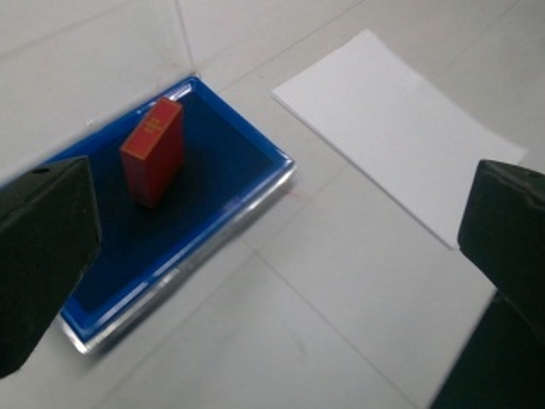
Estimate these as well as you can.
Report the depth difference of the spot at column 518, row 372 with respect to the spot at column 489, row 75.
-109 mm
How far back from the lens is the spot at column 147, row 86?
227 mm
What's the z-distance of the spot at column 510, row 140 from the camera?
269 mm
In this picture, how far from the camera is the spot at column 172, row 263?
164 mm
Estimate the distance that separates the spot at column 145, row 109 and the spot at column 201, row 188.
56 mm
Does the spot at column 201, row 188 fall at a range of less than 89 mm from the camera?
no
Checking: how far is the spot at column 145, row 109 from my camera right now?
198 mm
